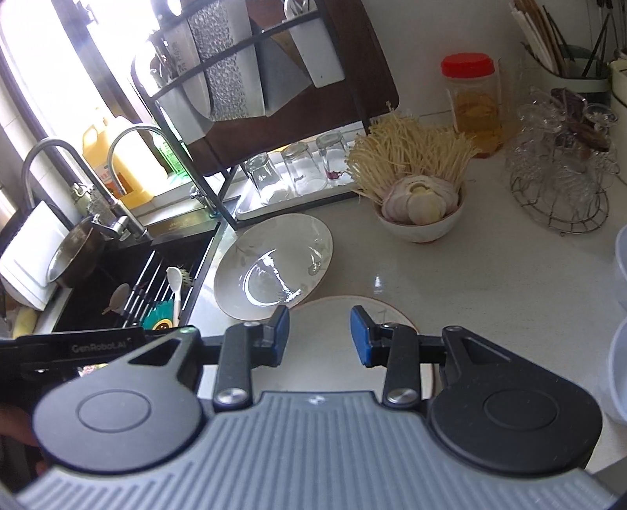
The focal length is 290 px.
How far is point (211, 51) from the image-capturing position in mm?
307

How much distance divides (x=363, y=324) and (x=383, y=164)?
0.263 m

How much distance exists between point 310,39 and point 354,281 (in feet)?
1.022

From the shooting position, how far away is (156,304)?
599 mm

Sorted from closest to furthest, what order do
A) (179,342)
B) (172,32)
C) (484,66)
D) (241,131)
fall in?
(179,342) < (172,32) < (484,66) < (241,131)

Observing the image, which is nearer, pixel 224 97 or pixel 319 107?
pixel 224 97

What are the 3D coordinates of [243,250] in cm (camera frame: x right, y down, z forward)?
(-11.5, 1.5, 44.4)

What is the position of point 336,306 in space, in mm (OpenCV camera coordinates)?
(21, 69, 301)

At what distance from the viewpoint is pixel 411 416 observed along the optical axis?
48mm

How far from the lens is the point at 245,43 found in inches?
11.72

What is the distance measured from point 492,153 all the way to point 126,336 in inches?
21.45

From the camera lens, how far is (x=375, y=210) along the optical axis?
33.3 cm

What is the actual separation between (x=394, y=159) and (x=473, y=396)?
1.024 ft

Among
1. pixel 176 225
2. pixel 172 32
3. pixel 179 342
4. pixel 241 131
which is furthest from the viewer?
pixel 176 225

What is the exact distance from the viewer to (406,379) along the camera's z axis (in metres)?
0.062

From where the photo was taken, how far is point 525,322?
0.232 metres

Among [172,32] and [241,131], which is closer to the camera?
[172,32]

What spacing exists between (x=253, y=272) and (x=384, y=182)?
0.767 ft

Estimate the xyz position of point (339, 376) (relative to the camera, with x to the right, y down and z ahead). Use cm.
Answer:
(2.4, 13.8, 26.9)

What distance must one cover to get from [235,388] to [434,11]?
0.541 metres

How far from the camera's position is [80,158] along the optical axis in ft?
1.700

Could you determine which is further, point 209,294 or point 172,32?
point 209,294

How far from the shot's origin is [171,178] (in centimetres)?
77.5
